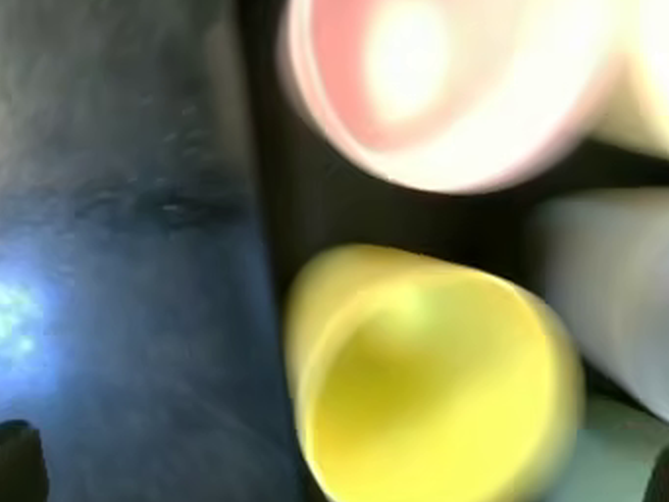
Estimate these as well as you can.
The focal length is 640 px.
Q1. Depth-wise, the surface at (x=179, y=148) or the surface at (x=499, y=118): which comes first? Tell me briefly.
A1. The surface at (x=499, y=118) is in front.

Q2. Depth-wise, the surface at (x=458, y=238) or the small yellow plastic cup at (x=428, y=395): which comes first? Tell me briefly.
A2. The small yellow plastic cup at (x=428, y=395) is in front.

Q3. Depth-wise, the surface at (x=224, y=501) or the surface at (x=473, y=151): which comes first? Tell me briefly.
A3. The surface at (x=473, y=151) is in front.

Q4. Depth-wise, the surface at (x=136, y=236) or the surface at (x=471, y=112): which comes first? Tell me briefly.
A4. The surface at (x=471, y=112) is in front.

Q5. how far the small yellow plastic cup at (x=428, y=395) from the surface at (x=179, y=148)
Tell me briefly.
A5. Roughly 0.125 metres.

